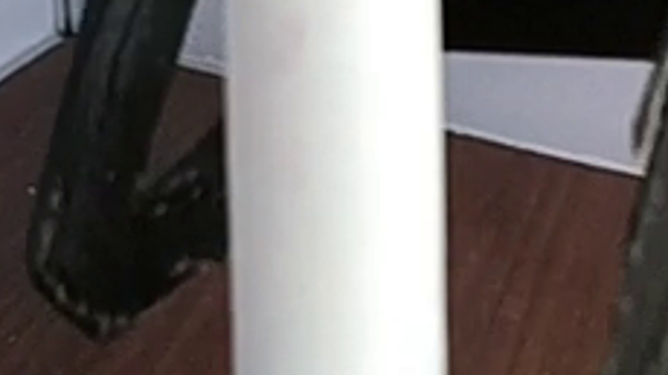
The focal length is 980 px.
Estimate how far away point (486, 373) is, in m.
0.532
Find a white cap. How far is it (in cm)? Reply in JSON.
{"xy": [335, 10], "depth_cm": 6.3}
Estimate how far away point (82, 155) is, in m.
0.101
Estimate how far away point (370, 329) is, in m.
0.065
